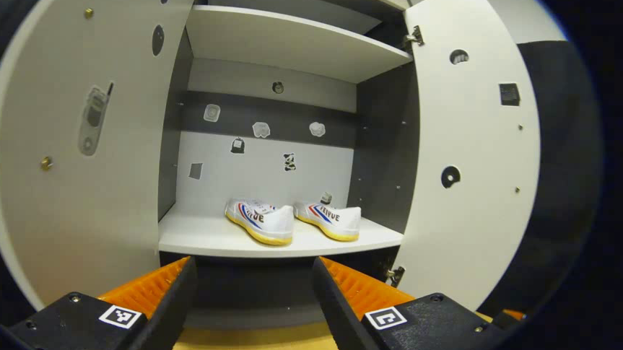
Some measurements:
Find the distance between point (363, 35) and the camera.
0.580 m
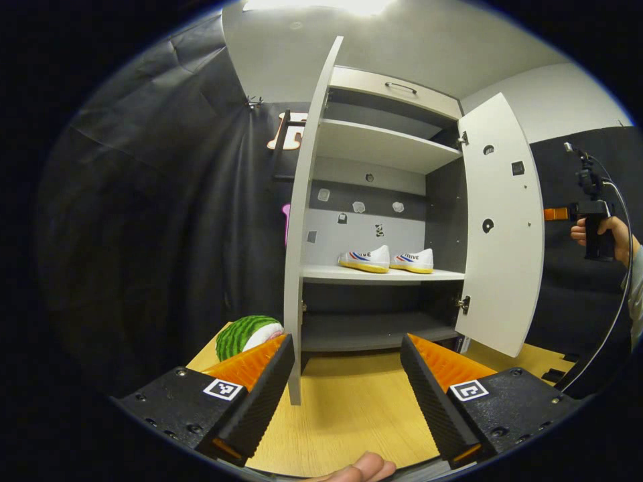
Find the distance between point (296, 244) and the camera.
0.221 m
